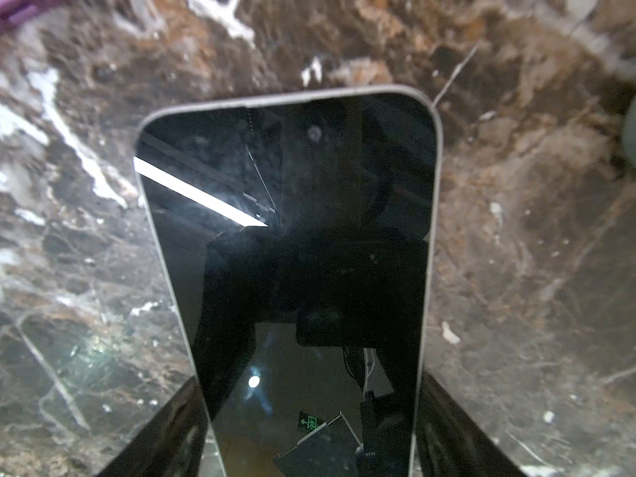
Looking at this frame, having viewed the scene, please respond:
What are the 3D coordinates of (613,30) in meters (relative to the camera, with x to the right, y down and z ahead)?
(0.069, -0.046, 0.063)

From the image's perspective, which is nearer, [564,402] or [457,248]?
[457,248]

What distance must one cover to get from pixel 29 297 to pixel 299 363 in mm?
87

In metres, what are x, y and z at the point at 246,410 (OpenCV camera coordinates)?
(-0.025, 0.057, 0.094)

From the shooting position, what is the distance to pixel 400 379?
0.293 ft

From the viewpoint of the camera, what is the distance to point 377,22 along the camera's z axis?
0.061m

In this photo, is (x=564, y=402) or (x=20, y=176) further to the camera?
(x=564, y=402)

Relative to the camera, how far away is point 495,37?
6.3 cm

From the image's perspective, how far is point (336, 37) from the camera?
0.062m

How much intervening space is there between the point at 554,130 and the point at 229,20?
85 millimetres

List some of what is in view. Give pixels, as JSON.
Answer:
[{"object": "silver-edged phone", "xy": [288, 247]}]

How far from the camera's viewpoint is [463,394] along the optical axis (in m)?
0.099

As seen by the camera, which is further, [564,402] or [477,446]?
[564,402]

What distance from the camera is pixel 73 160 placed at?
6.9cm

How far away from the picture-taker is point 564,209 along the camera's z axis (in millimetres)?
77

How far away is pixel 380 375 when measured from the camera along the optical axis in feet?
0.291

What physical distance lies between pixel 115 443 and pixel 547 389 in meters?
0.166

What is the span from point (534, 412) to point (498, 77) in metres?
0.112
